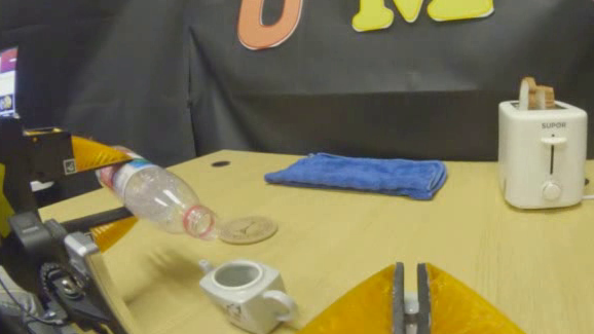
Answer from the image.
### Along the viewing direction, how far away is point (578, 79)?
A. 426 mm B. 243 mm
A.

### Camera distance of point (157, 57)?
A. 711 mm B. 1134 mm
B.

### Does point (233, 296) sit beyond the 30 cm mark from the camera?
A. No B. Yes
A.

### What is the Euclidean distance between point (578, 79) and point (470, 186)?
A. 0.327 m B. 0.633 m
A.

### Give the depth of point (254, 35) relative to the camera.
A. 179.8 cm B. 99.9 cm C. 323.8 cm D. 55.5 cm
B.

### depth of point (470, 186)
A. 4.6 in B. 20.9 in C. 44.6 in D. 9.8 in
B.

